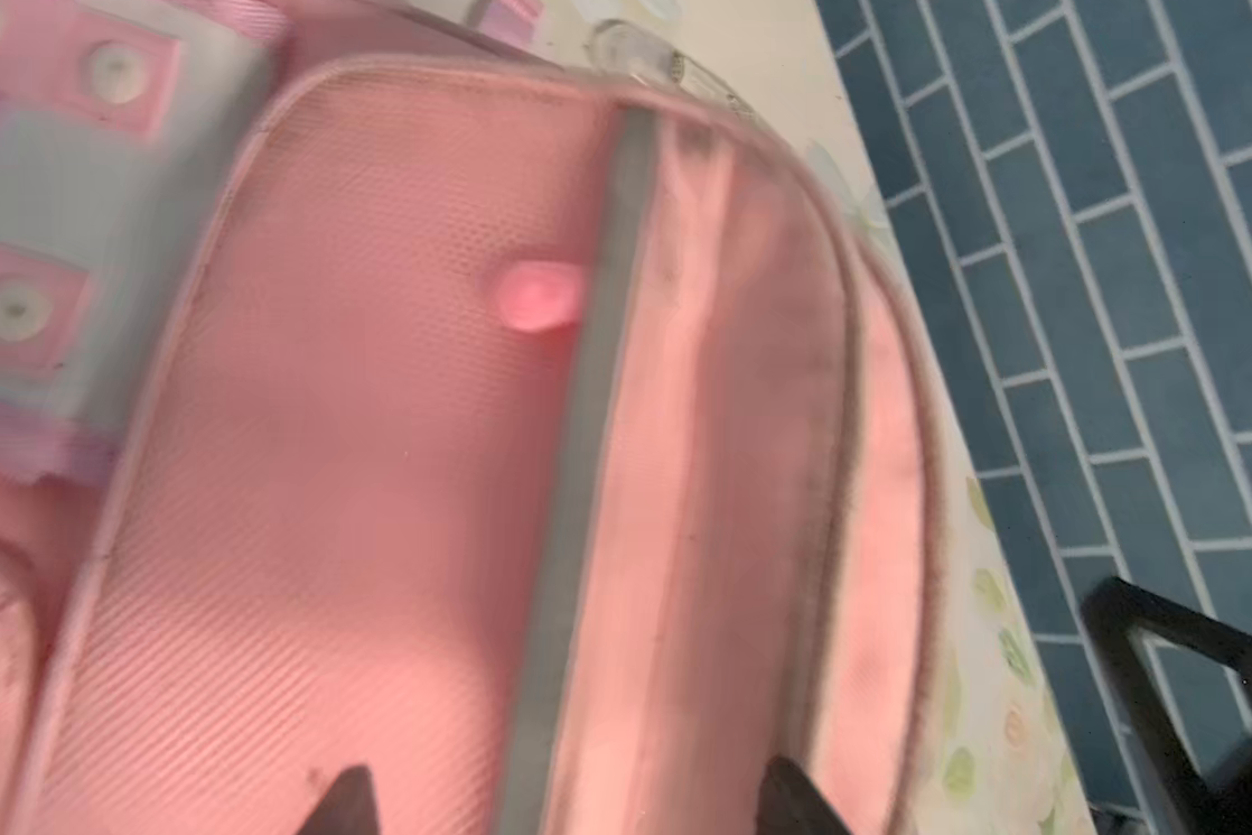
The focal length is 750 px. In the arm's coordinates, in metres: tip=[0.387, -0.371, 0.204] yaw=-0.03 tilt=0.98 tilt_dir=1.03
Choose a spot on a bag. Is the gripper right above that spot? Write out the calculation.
Bag: at (184, 390)
Spot straight below the gripper: (289, 734)
Error right in the picture ≈ -0.032 m
Error up in the picture ≈ 0.072 m
Picture right, in the arm's axes = (cos(yaw), sin(yaw)) = (cos(-0.03), sin(-0.03)) = (1.000, -0.030)
Picture up, in the arm's axes = (-sin(yaw), cos(yaw)) = (0.030, 1.000)
Move = error right × picture right + error up × picture up = -0.032 × (1.000, -0.030) + 0.072 × (0.030, 1.000) = (-0.030, 0.073) m
Goal = tip + move = (0.387, -0.371) + (-0.030, 0.073) = (0.357, -0.298) m
Distance to move = √((-0.030)² + 0.073²) = 0.079 m
Lined up (within 0.02 m)? 0.079 ≥ 0.02, so no
